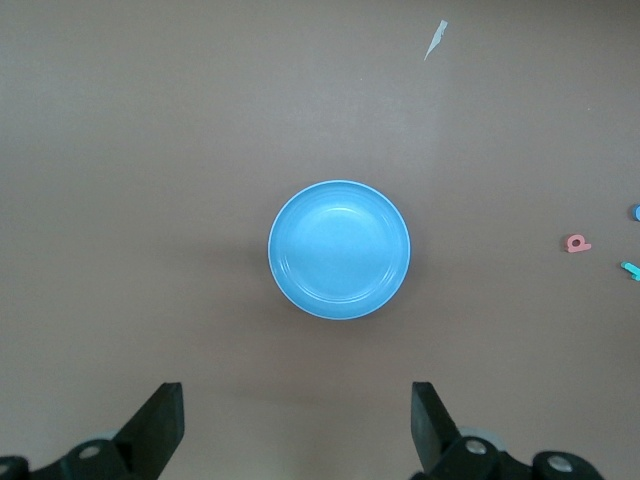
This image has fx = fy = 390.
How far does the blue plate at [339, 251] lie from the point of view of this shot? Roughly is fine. 56 cm
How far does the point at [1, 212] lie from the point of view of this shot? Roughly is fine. 57 cm
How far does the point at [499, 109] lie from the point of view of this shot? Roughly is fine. 52 cm
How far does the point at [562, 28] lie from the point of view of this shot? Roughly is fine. 50 cm
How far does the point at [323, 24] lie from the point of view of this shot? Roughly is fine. 51 cm
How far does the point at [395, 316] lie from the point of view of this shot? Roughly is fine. 58 cm
